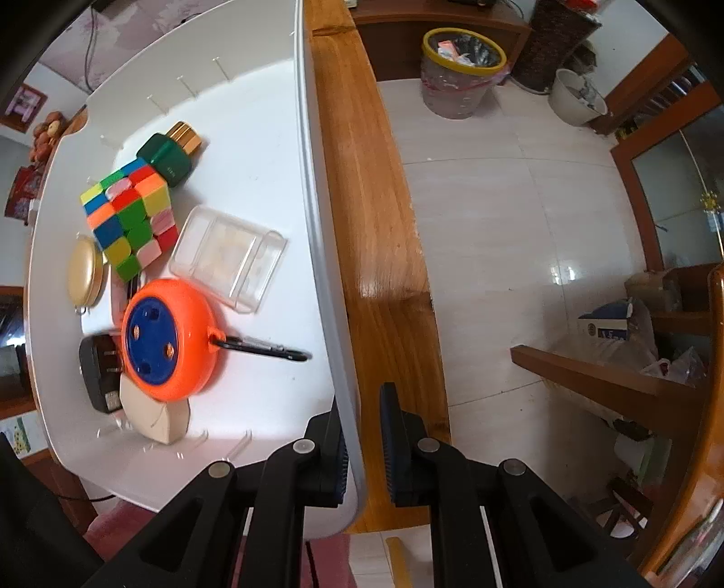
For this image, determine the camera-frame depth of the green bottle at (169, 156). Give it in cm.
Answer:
13.2 cm
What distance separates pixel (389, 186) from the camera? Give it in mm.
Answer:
161 mm
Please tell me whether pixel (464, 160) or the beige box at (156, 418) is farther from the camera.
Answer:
pixel (464, 160)
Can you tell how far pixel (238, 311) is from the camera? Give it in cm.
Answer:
15.8 cm
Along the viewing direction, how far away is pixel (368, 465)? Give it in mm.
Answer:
163 mm
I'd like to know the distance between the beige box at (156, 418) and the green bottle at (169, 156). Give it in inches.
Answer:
7.1 in
